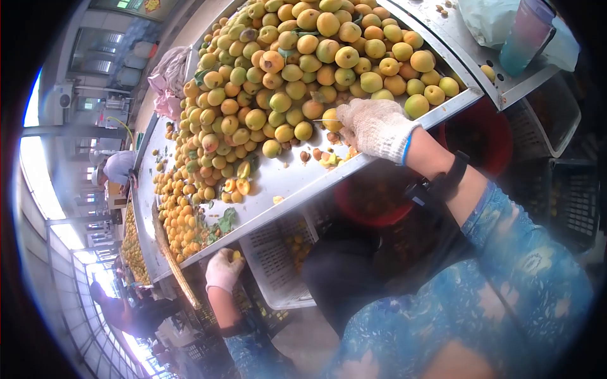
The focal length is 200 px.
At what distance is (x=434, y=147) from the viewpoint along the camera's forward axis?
21.6 cm

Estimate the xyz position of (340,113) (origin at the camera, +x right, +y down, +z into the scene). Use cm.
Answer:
(3.7, -11.4, 28.6)

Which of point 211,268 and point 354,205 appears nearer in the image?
point 211,268

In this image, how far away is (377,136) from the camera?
24.7 centimetres

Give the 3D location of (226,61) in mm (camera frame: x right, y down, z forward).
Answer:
(-231, -319, 385)

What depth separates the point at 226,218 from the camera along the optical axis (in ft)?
1.821

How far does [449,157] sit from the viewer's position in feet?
0.702

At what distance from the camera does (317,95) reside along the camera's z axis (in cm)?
38.4

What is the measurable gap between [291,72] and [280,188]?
0.273 meters

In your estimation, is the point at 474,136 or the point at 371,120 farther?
the point at 474,136

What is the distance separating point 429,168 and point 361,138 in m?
0.103

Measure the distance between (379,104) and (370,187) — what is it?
1.288 ft

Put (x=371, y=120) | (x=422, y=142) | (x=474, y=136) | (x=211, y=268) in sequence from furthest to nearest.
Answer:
(x=474, y=136) → (x=211, y=268) → (x=371, y=120) → (x=422, y=142)

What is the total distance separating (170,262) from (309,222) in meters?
0.754

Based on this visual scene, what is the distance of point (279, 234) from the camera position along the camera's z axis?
0.914 metres

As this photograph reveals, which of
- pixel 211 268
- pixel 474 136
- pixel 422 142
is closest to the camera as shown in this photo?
pixel 422 142

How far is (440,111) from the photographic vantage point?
0.886ft

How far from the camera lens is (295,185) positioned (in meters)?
0.461

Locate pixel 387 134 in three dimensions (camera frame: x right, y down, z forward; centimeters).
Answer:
(9.3, -6.8, 23.8)

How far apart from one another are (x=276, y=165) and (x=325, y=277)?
0.951 ft

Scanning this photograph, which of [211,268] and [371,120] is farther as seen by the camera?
[211,268]

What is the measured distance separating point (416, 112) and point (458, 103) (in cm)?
8.5

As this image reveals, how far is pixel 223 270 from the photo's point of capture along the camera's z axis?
34.3 centimetres
